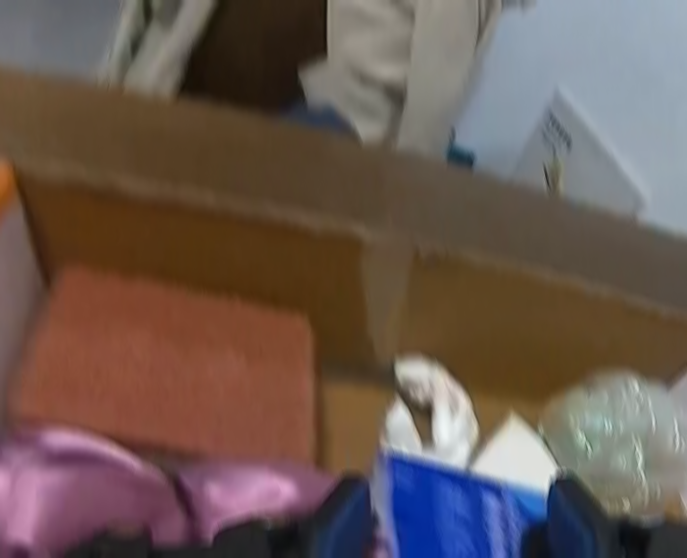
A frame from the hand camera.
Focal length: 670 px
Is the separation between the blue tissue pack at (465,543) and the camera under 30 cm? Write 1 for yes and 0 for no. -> 1
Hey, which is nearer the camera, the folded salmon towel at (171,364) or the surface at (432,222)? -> folded salmon towel at (171,364)
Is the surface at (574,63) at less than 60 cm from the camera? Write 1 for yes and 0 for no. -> 0
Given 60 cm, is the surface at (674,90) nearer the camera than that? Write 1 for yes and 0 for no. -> 0
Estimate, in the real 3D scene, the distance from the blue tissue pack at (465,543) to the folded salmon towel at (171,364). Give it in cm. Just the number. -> 11.1
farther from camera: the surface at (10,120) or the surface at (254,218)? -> surface at (10,120)
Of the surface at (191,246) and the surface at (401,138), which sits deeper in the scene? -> surface at (401,138)
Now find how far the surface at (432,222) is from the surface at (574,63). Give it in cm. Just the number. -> 112.2
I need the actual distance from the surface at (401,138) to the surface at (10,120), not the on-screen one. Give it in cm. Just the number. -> 66.3
